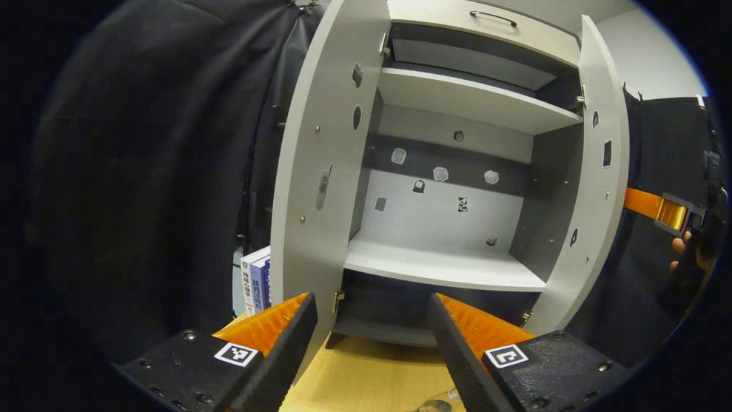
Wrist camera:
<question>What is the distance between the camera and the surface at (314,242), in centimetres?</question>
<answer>Maybe 26.8 cm.</answer>
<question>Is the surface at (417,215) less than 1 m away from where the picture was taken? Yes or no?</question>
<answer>yes</answer>
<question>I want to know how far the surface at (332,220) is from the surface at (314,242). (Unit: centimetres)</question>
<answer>Around 6.0 cm, point to point.</answer>
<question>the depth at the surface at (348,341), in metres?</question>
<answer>Looks like 0.535 m.</answer>
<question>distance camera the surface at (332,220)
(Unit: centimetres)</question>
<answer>31.9 cm.</answer>
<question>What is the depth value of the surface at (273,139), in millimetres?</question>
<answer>Roughly 692 mm.</answer>
